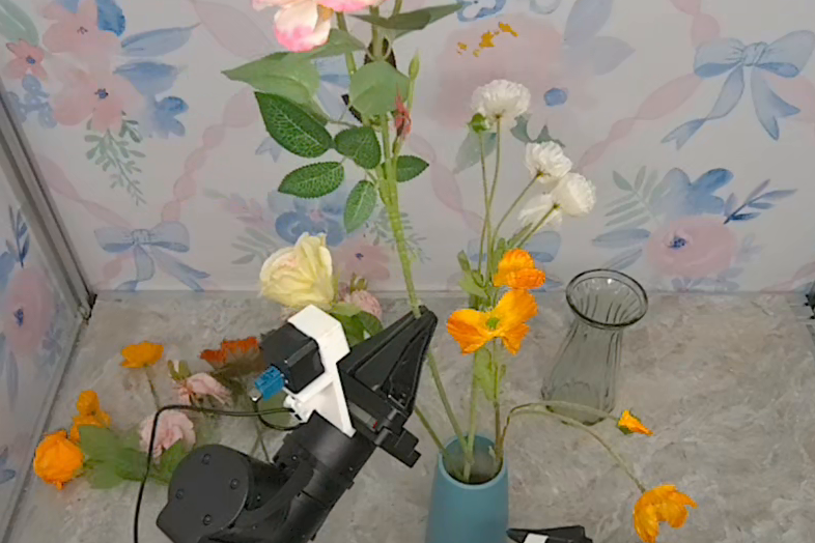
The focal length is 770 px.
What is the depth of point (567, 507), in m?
0.999
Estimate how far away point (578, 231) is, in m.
1.186
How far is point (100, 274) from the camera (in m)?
1.242
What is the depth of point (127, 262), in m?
1.222
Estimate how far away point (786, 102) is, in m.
1.015
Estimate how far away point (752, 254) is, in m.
1.213
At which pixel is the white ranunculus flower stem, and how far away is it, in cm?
(546, 188), 76.9 cm
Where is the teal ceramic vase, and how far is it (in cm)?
(470, 488), 77.4 cm
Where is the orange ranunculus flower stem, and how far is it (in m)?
(61, 455), 0.996 m
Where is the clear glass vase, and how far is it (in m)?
(581, 380), 1.114 m
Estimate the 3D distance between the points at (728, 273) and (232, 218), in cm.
78.3
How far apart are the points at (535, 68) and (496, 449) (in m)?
0.510
